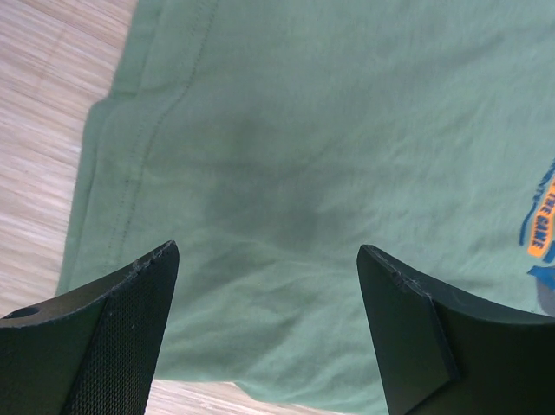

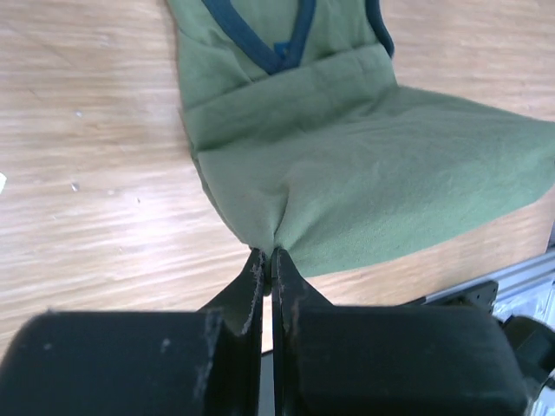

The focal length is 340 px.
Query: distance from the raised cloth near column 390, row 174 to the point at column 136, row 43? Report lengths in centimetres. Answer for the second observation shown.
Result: 20.4 centimetres
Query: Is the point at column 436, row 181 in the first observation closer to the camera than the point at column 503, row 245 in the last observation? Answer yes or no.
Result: yes
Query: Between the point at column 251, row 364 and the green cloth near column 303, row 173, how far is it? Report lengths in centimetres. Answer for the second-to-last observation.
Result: 12.1 centimetres
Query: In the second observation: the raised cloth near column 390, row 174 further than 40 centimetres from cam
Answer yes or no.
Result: no
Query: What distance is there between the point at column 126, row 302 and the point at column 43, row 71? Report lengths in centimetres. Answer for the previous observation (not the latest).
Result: 13.2 centimetres
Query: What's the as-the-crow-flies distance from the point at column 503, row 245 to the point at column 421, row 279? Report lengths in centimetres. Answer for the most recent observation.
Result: 18.2 centimetres
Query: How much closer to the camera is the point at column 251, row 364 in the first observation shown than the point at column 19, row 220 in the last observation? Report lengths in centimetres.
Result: 3.8 centimetres
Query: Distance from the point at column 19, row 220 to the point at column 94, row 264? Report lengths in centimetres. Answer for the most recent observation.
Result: 6.2 centimetres
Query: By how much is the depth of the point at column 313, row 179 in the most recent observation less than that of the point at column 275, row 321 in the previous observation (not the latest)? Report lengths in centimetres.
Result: 3.7 centimetres
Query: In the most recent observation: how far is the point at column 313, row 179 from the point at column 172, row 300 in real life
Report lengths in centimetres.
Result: 21.5 centimetres
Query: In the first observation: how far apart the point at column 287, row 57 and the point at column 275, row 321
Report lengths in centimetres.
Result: 14.9 centimetres
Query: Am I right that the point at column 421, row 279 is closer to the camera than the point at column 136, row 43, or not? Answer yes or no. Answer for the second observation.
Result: no
